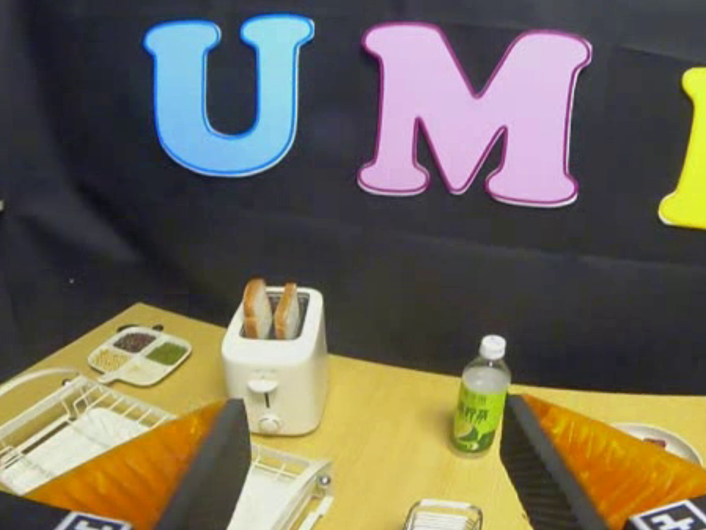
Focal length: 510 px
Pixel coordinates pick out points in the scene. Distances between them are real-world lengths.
1. How distant is the point at column 609, row 310 from the point at column 700, row 291?
17.5 centimeters.
2. How distant is the point at column 299, row 356 from the point at column 66, row 316?
78.8 centimeters.
3. How distant is the point at column 525, row 271 from the point at column 420, row 227?
19.4 centimeters.
4. Is the point at column 299, row 356 more in the foreground than the point at column 66, row 316? Return a boolean.
True
